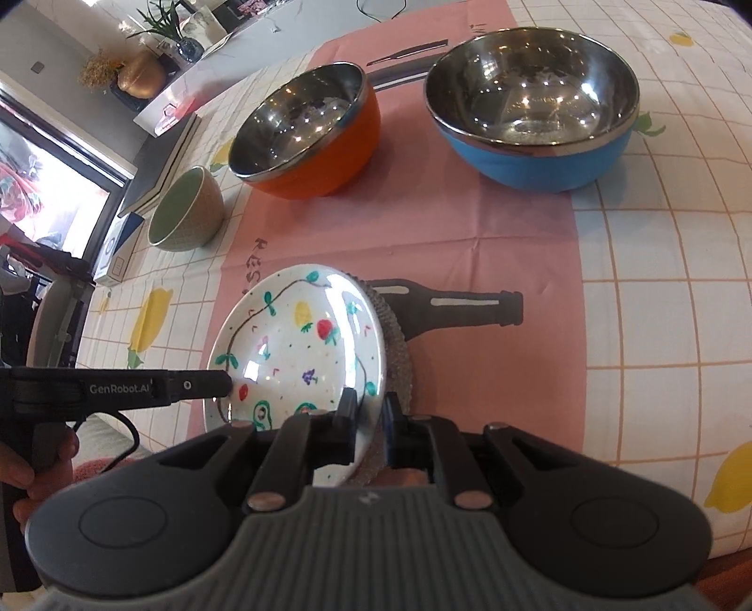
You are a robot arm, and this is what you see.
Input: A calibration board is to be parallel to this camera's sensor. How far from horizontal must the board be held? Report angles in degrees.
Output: 34
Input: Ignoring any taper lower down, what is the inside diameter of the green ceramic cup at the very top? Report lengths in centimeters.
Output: 9
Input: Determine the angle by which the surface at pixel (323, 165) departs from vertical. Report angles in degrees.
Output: 12
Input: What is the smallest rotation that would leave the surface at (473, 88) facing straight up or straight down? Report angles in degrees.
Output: 35
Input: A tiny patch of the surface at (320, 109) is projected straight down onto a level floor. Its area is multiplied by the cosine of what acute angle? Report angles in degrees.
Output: 25
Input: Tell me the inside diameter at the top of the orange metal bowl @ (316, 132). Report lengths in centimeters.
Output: 12
